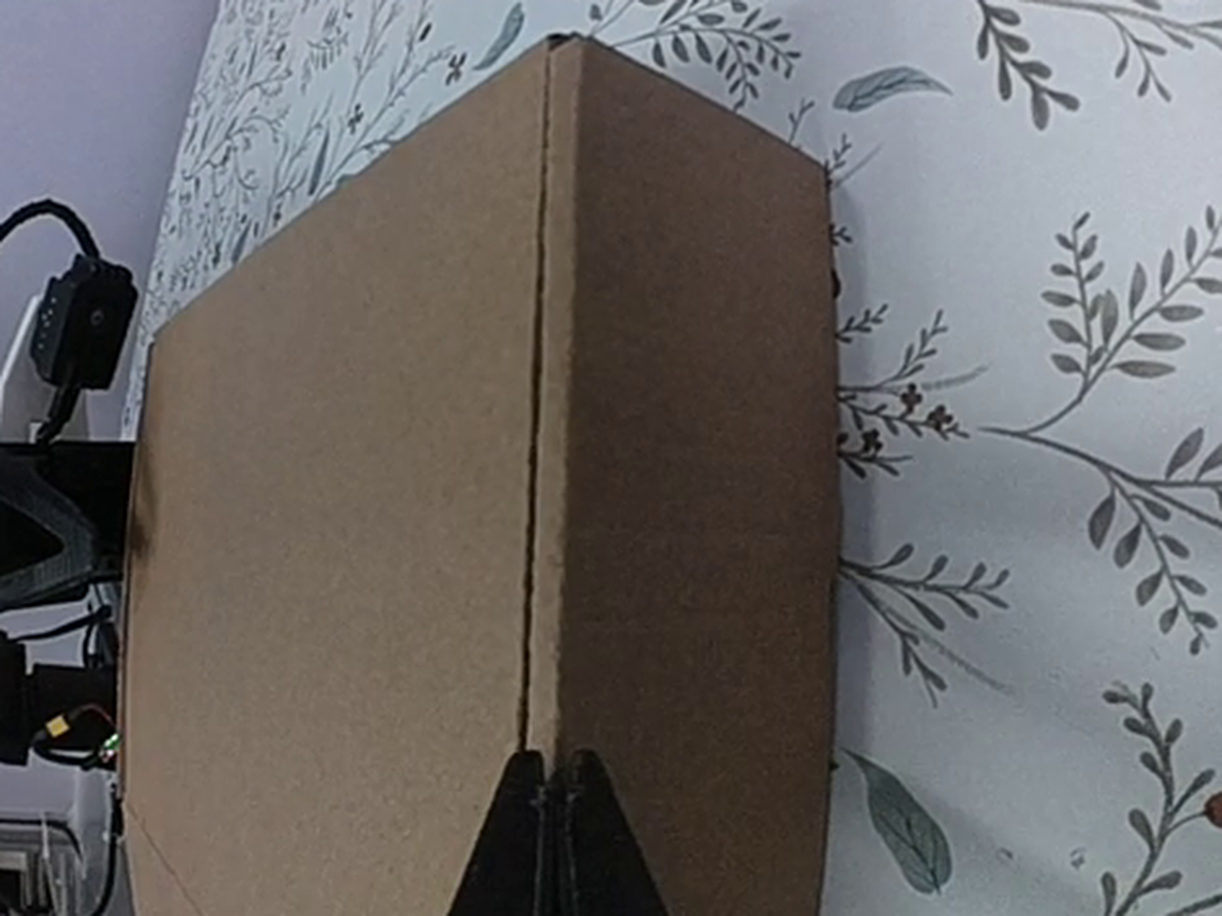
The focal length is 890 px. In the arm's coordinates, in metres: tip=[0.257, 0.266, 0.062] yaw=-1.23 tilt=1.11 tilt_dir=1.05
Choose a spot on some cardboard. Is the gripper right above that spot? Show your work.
Cardboard: pixel (491, 483)
Going straight down, the gripper lands at: (716, 754)
Offset right in the picture ≈ -0.012 m
Offset up in the picture ≈ 0.037 m
Picture right, in the arm's axes = (cos(yaw), sin(yaw)) = (cos(-1.23), sin(-1.23)) = (0.334, -0.942)
Picture up, in the arm's axes = (-sin(yaw), cos(yaw)) = (0.942, 0.334)
Move = offset right · picture right + offset up · picture up = -0.012 · (0.334, -0.942) + 0.037 · (0.942, 0.334) = (0.031, 0.024) m
Goal = tip + move = (0.257, 0.266) + (0.031, 0.024) = (0.288, 0.290) m
Distance to move = √(0.031² + 0.024²) = 0.039 m
Lined up (within 0.02 m)? 0.039 ≥ 0.02, so no
